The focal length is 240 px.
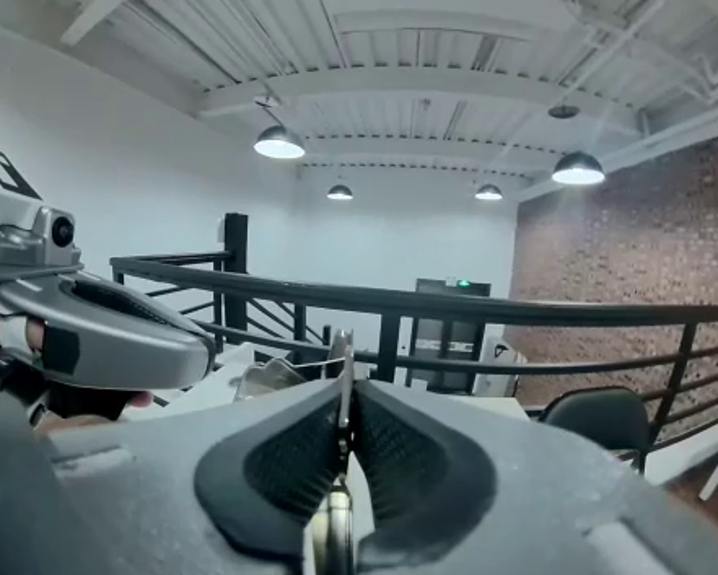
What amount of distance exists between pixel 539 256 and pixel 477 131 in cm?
290.4

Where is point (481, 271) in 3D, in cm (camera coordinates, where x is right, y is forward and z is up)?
(301.1, 574.7, 35.4)

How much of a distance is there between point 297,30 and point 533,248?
566.5cm

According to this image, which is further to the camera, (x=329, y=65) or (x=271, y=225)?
(x=271, y=225)

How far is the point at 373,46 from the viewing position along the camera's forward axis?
65.89 inches

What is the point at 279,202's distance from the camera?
473.1 cm

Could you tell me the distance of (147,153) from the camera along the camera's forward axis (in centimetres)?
190.7

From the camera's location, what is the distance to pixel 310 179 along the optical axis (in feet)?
18.74

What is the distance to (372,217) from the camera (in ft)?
18.94

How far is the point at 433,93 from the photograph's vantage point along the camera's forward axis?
1974 mm

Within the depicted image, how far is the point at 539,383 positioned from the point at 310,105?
620.3cm

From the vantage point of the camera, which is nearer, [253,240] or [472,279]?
[253,240]

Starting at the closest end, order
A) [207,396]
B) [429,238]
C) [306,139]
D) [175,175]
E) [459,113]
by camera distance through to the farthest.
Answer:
[207,396], [175,175], [459,113], [306,139], [429,238]

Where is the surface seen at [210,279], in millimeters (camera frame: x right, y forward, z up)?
(-534, 811, 20)

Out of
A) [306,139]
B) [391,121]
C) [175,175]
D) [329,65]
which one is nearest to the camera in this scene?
[329,65]

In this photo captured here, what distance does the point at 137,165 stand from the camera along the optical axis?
6.051 ft

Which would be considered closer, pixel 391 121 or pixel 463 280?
pixel 391 121

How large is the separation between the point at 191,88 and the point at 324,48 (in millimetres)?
1817

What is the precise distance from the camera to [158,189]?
2.18 metres

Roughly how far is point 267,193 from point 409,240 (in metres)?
3.38

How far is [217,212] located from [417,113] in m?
3.22

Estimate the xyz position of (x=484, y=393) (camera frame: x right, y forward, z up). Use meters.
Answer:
(3.345, 6.114, -2.900)

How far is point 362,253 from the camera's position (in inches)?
235.41
